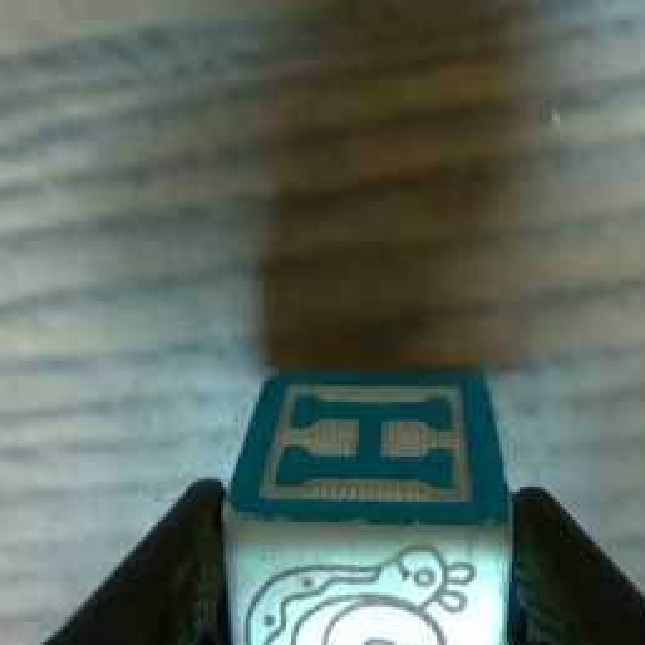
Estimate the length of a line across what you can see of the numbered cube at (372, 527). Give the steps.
Actual size ≈ 2.7 cm
Endpoints: (224, 527), (510, 527)
Size in the image = 510 − 224 = 286 px
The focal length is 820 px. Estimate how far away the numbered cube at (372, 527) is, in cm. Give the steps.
Distance from the camera = focal length × actual size ÷ size in the image = 820 × 2.7 ÷ 286 = 7.7 cm
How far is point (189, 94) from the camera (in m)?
0.098
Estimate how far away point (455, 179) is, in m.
0.101
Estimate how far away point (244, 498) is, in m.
0.080
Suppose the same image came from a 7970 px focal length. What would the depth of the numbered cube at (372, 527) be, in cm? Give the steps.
Distance from the camera = focal length × actual size ÷ size in the image = 7970 × 2.7 ÷ 286 = 75.2 cm
